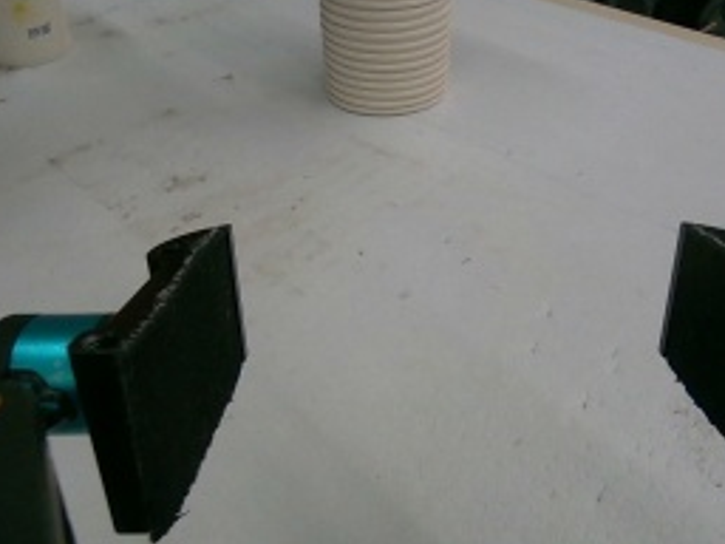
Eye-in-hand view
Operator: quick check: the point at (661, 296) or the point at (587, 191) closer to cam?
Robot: point at (661, 296)
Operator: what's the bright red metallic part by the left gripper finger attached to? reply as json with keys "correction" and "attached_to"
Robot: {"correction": "the metallic part is teal, not red", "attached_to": "the black left gripper finger"}
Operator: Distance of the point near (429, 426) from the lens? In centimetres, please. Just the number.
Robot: 19.5
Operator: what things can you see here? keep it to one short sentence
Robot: there's a ribbed cream stack that looks like cups, part of a pale container with dark markings, and two black gripper fingers over a scuffed white surface.
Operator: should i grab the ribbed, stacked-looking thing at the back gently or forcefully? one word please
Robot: gently
